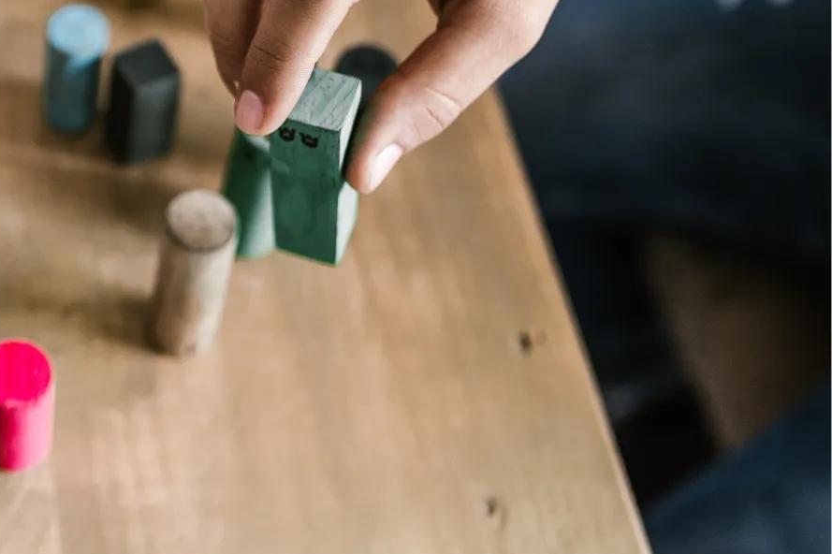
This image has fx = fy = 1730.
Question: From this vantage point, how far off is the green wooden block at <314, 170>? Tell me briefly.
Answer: Maybe 46.9 centimeters.

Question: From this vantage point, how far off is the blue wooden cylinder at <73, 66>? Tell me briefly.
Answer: Maybe 53.8 centimeters.

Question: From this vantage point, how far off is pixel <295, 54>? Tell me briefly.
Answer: Maybe 44.6 centimeters.

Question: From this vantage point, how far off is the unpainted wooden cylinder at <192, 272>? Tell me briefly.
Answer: Maybe 49.0 centimeters.

